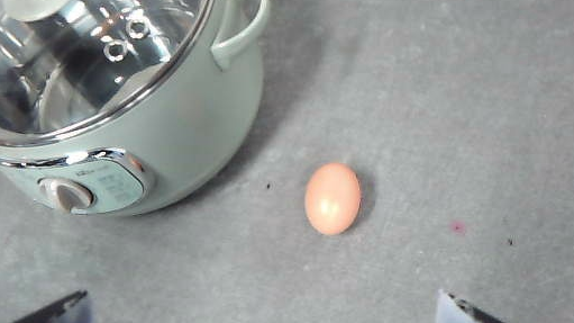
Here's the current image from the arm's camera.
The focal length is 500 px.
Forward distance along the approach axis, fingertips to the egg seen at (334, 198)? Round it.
9 in ahead.

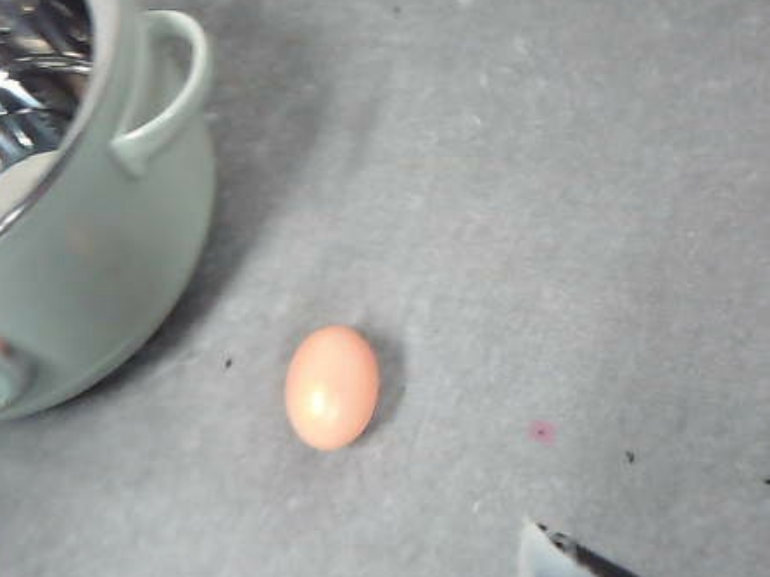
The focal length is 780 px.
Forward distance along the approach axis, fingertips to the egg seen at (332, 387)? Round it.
8 in ahead.

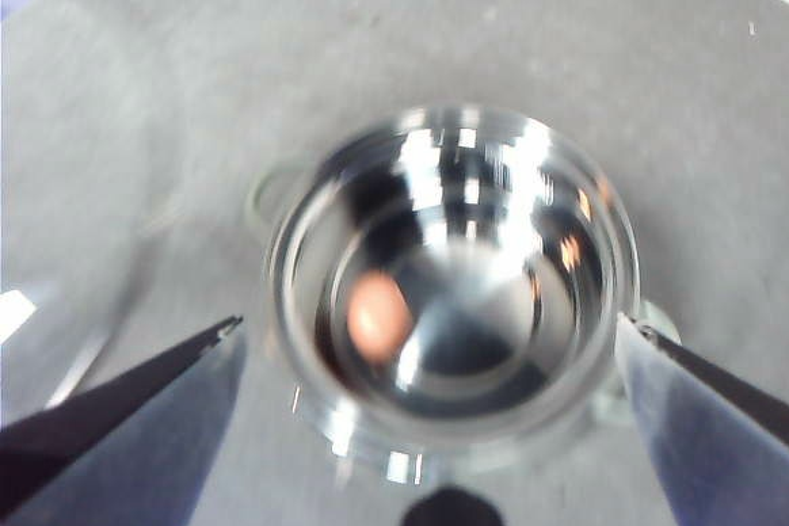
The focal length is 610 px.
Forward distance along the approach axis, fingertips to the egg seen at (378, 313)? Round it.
11 in ahead.

